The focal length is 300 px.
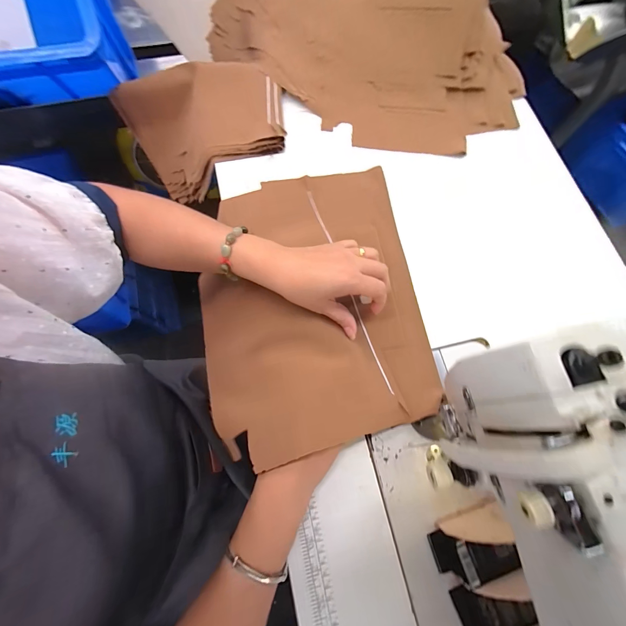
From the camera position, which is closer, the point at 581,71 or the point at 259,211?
the point at 259,211

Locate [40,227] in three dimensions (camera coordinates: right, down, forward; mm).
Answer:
(-227, -72, 253)

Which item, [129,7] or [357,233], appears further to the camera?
[129,7]

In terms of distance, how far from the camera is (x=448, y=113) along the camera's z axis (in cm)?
49.8

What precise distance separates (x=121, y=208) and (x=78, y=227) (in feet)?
0.21

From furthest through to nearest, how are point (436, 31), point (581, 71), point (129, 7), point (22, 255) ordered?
point (581, 71)
point (129, 7)
point (436, 31)
point (22, 255)

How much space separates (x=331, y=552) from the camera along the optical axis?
309mm

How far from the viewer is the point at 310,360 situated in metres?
0.34

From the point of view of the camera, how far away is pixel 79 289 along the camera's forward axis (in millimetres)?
275

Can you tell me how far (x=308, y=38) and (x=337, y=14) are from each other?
0.06m

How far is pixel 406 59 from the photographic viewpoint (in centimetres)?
49.1

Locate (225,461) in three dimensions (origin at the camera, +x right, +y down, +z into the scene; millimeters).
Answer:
(-130, 219, 448)

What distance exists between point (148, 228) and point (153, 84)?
328 millimetres

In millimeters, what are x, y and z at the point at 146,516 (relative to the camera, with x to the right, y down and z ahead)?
(-190, 231, 346)

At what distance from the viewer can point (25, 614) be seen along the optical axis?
0.18 m

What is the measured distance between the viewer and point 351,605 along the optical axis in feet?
0.97

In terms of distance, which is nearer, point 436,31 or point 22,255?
point 22,255

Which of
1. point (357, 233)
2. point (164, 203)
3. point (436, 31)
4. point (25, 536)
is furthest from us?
point (436, 31)

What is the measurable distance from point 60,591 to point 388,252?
44.7 centimetres

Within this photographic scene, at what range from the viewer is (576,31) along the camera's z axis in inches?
27.72

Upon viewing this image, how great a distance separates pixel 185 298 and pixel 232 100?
0.79 m

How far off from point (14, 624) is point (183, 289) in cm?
106.4

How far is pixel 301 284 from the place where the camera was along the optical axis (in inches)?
12.86
